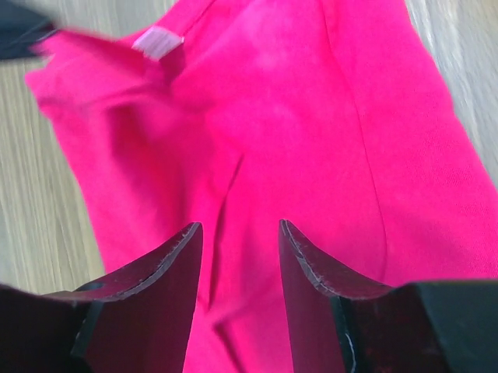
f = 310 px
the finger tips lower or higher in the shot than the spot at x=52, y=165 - Lower.
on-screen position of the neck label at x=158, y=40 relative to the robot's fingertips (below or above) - Above.
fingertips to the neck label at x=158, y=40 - 0.15 metres.
